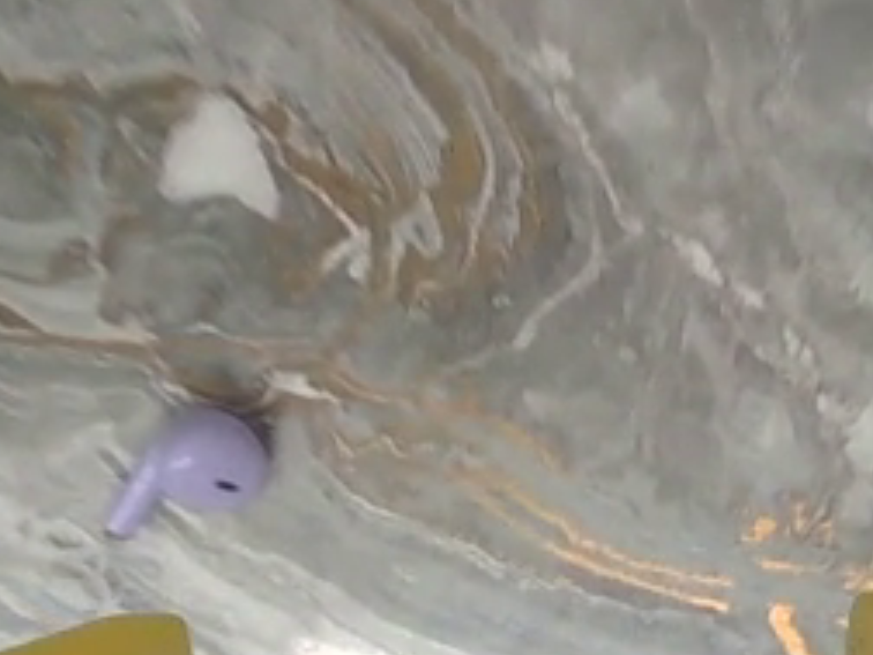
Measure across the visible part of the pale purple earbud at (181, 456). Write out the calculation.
Real span ≈ 1.4 cm
Endpoints: (172, 417), (194, 508)
Span in the image = √((194 - 172)² + (508 - 417)²) = 94 px
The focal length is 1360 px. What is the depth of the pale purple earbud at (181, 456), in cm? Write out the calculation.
Depth = focal length · real span / span in the image = 1360 · 1.4 / 94 = 20.3 cm
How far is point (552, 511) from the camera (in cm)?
19.3
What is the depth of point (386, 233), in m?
0.201
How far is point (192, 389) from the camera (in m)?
0.215
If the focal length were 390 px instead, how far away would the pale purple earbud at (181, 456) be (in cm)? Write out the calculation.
Depth = focal length · real span / span in the image = 390 · 1.4 / 94 = 5.8 cm
